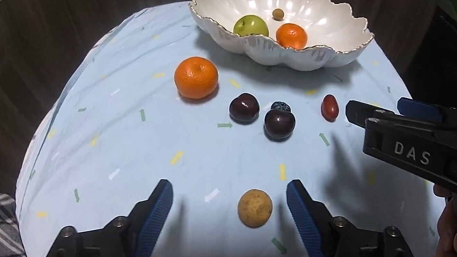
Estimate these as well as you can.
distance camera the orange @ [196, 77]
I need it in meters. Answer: The orange @ [196, 77] sits about 0.193 m away.
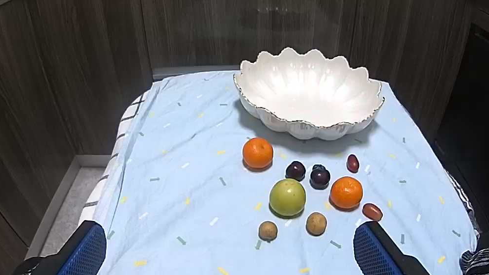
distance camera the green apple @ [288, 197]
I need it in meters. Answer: The green apple @ [288, 197] sits about 0.368 m away.
